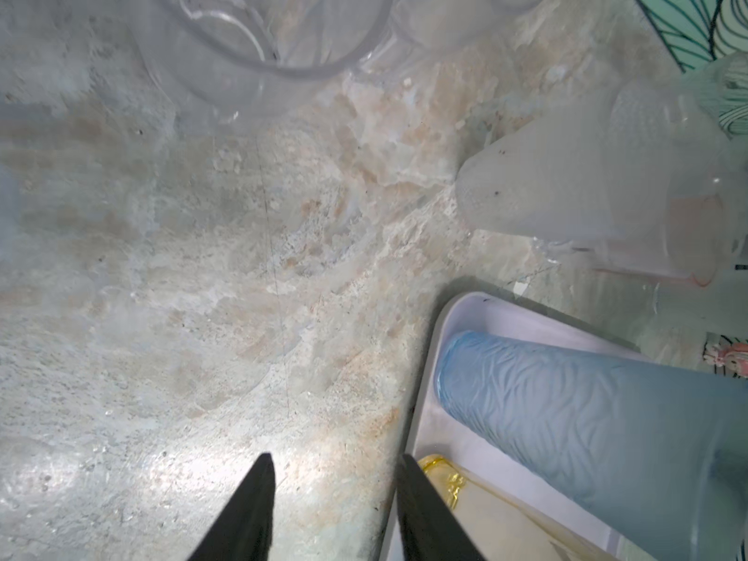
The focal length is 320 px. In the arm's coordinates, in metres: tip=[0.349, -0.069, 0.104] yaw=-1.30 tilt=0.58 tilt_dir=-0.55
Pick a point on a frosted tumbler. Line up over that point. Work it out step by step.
Frosted tumbler: at (642, 437)
Where the gripper would land: (257, 369)
Error right in the picture ≈ 0.131 m
Error up in the picture ≈ -0.010 m
Picture right, in the arm's axes = (cos(yaw), sin(yaw)) = (cos(-1.30), sin(-1.30)) = (0.267, -0.964)
Picture up, in the arm's axes = (-sin(yaw), cos(yaw)) = (0.964, 0.267)
Move = error right * picture right + error up * picture up = 0.131 * (0.267, -0.964) + (-0.010) * (0.964, 0.267) = (0.025, -0.129) m
New position = tip + move = (0.349, -0.069) + (0.025, -0.129) = (0.374, -0.198) m
Distance to move = sqrt(0.025^2 + (-0.129)^2) = 0.131 m
Lined up before moving (within 0.02 m)? 0.131 >= 0.02, so no
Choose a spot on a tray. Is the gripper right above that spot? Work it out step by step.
Tray: at (473, 312)
Where the gripper would land: (257, 369)
Error right in the picture ≈ 0.173 m
Error up in the picture ≈ 0.019 m
Picture right, in the arm's axes = (cos(yaw), sin(yaw)) = (cos(-1.30), sin(-1.30)) = (0.267, -0.964)
Picture up, in the arm's axes = (-sin(yaw), cos(yaw)) = (0.964, 0.267)
Move = error right * picture right + error up * picture up = 0.173 * (0.267, -0.964) + 0.019 * (0.964, 0.267) = (0.065, -0.162) m
New position = tip + move = (0.349, -0.069) + (0.065, -0.162) = (0.414, -0.231) m
Distance to move = sqrt(0.065^2 + (-0.162)^2) = 0.175 m
Lined up (within 0.02 m)? 0.175 >= 0.02, so no
